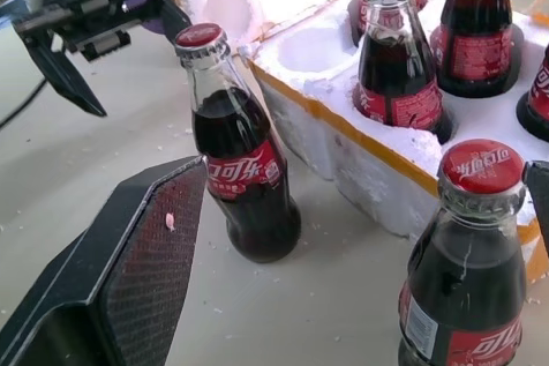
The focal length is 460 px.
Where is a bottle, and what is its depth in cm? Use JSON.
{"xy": [460, 304], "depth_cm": 17.5}
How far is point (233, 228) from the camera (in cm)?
32.8
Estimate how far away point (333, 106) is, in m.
0.300
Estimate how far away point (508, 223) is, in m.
0.160
